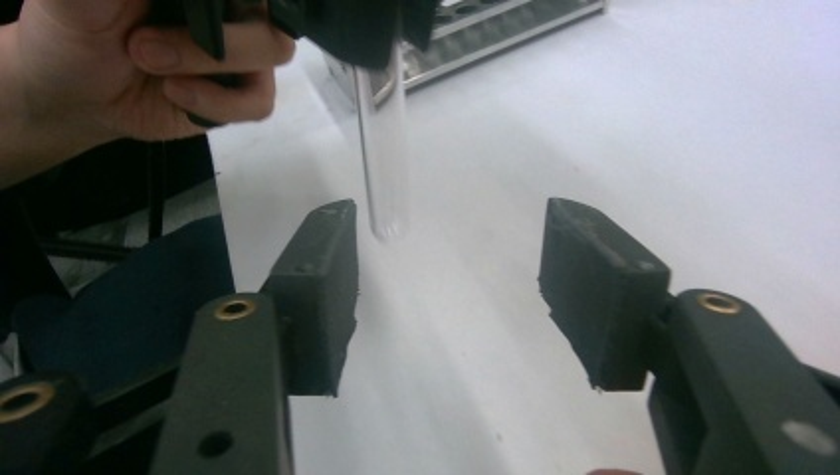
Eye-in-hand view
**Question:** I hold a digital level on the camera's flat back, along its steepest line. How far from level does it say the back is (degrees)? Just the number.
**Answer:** 44

